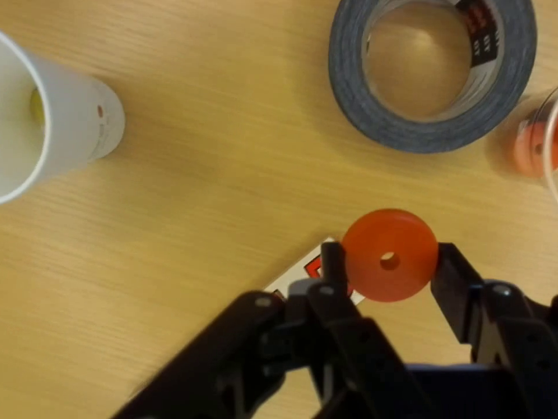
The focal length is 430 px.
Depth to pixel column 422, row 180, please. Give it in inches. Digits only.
12
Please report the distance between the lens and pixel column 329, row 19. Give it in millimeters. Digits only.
293
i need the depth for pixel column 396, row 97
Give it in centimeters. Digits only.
30
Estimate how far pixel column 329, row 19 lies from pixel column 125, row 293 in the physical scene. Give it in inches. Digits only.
10
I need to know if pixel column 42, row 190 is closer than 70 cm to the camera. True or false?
True.
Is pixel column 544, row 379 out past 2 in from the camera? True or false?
True.
